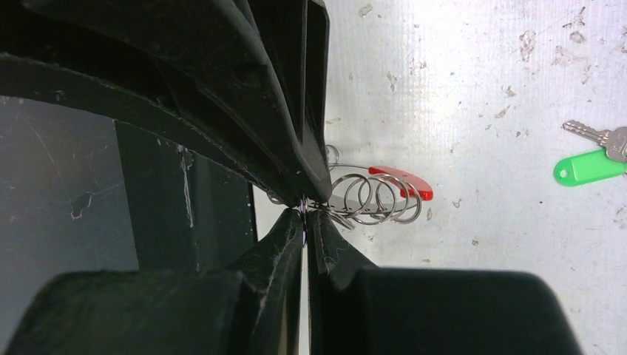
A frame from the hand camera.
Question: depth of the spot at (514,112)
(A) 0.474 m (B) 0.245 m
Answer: (B)

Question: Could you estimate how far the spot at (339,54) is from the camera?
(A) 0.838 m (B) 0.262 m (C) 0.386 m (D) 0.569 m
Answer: (B)

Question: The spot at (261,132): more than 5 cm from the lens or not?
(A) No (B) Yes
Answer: (B)

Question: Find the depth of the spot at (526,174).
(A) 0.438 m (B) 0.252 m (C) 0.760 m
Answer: (B)

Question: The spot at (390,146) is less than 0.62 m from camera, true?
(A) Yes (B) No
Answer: (A)

